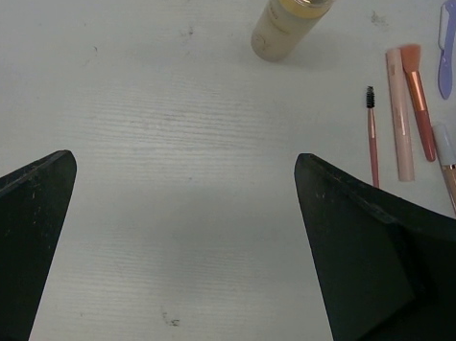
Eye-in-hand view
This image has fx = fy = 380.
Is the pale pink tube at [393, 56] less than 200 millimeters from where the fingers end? no
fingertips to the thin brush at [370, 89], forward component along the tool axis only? about 174 millimeters
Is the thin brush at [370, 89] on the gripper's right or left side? right
